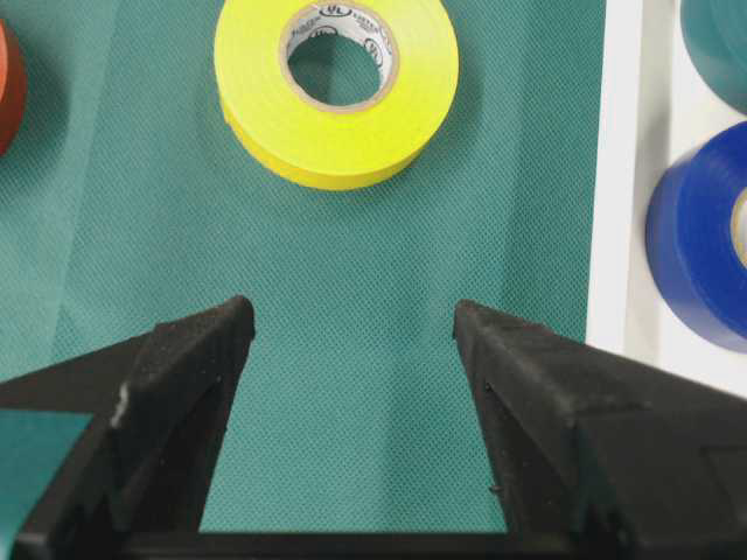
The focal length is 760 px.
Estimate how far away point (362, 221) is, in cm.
24.1
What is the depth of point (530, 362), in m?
0.11
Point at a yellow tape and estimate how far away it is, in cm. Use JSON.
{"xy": [340, 130], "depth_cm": 22.0}
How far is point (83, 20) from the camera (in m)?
0.24
